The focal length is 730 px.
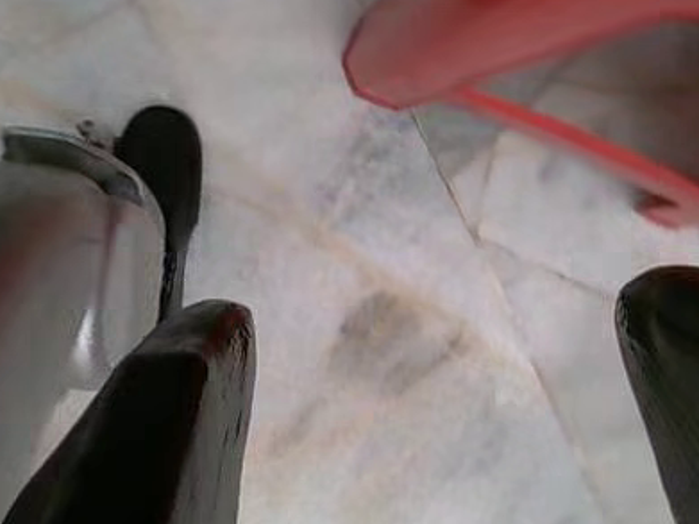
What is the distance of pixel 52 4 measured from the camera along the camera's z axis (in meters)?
0.582

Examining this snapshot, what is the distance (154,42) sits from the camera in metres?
0.595

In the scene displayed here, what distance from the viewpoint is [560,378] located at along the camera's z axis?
0.679m

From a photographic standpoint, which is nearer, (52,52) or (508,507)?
(52,52)

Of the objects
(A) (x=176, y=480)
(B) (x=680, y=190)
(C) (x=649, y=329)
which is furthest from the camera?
(B) (x=680, y=190)

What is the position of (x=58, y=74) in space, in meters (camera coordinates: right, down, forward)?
(-0.242, -0.155, 0.592)

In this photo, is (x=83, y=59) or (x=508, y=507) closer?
(x=83, y=59)

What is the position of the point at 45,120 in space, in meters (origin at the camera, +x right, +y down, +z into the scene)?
(-0.255, -0.118, 0.598)

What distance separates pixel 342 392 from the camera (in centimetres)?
66.5

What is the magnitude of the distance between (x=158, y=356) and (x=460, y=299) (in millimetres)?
597

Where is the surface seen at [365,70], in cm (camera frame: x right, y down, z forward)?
(1.2, -14.6, 56.0)

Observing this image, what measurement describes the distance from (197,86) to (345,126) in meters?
0.129

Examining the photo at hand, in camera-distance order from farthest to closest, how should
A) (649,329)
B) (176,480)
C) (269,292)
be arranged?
(269,292) → (649,329) → (176,480)

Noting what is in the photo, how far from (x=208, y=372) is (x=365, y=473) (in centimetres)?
63.8

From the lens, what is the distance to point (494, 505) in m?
0.698

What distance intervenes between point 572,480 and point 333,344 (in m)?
0.268

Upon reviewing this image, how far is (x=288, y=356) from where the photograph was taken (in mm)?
655

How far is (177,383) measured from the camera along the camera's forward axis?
2.74 inches

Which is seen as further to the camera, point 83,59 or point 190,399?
point 83,59

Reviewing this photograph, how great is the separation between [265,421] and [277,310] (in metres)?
0.107

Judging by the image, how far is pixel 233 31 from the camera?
0.599m

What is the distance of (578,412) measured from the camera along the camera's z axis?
0.687 metres

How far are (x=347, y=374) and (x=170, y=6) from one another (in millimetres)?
352
